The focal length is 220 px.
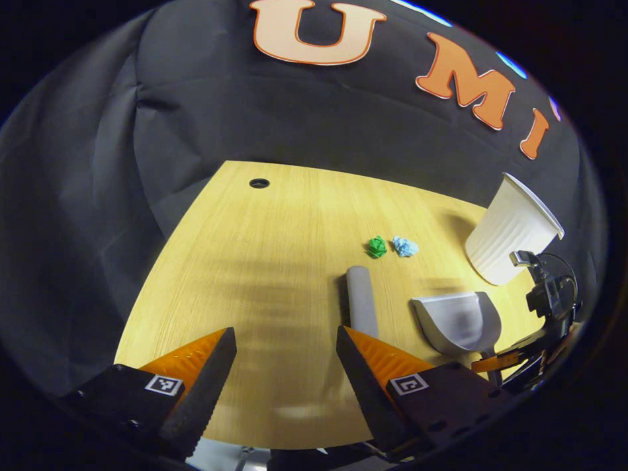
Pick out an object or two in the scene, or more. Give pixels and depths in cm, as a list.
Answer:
- dustpan (458, 322): 32.7 cm
- blue wad (403, 247): 45.7 cm
- broom (360, 309): 28.9 cm
- green wad (376, 247): 43.8 cm

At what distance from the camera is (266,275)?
35.5 centimetres

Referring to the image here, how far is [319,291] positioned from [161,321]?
0.267 metres

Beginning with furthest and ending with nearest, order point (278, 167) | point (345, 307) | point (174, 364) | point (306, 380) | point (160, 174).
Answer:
1. point (278, 167)
2. point (160, 174)
3. point (345, 307)
4. point (306, 380)
5. point (174, 364)

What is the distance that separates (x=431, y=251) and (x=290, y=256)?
35.5 centimetres

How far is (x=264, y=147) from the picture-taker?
0.609 metres

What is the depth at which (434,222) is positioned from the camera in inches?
23.15

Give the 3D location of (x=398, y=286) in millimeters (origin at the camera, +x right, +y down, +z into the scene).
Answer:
(167, 112, 388)

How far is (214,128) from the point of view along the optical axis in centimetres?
49.4

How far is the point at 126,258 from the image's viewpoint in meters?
0.438

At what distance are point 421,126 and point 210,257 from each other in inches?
27.70

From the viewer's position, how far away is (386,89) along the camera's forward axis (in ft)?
1.421

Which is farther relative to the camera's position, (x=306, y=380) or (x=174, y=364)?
(x=306, y=380)

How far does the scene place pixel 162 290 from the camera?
277 mm

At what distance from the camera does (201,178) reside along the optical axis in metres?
0.576

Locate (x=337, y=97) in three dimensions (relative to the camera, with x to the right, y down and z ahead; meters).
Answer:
(0.078, -0.431, 0.472)

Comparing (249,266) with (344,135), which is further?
(344,135)

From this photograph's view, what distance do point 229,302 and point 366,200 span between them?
1.550ft
